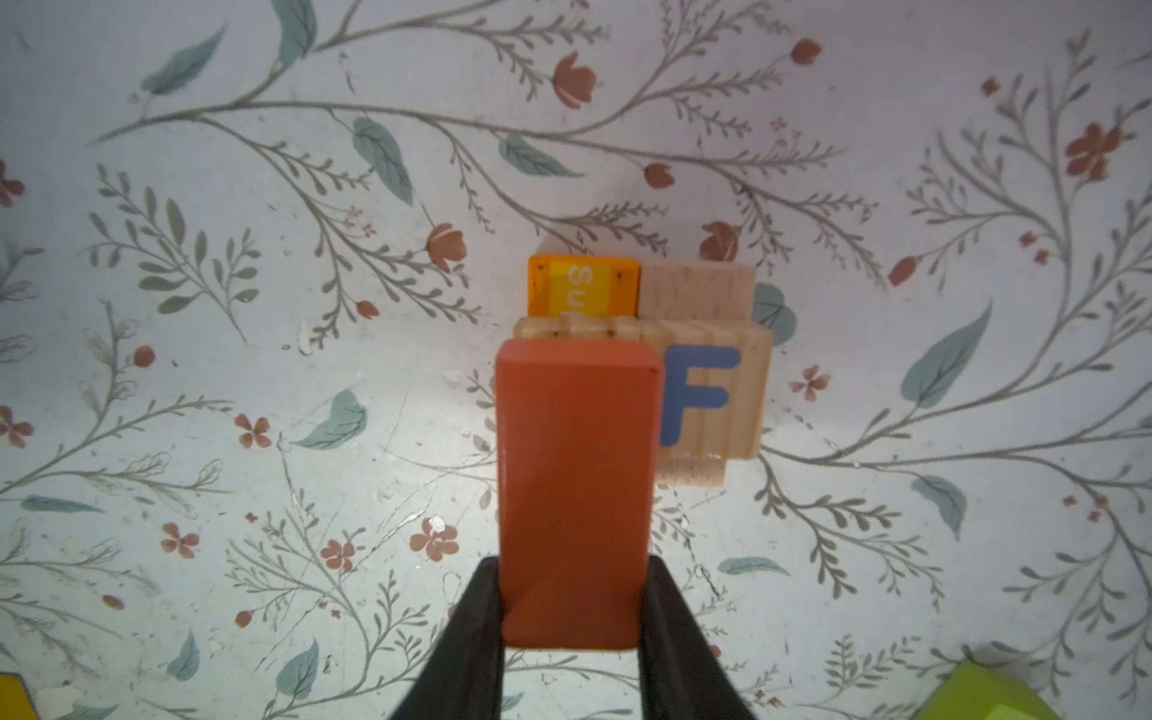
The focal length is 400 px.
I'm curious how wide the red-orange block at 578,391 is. Around 28 mm.
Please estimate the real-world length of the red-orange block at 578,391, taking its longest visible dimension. Around 60 mm.
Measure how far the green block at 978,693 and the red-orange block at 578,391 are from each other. Around 191 mm.
